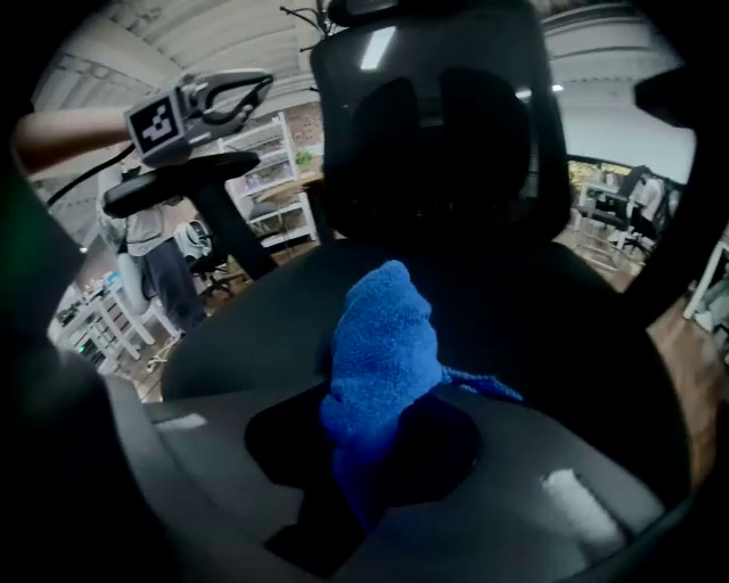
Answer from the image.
Question: Which one is more distant from the lens: the point at (360, 386) or the point at (218, 218)?
Answer: the point at (218, 218)

Question: How far away does the point at (206, 260) sit from the point where this was shot (mm)?
Answer: roughly 1345 mm

Question: what is distance between the point at (352, 342) and the point at (338, 137)
Answer in mm.
Answer: roughly 370 mm

Question: distance camera the point at (352, 342)
Answer in mm.
Answer: roughly 80 mm

Question: depth of the point at (338, 137)
Answer in mm.
Answer: roughly 264 mm

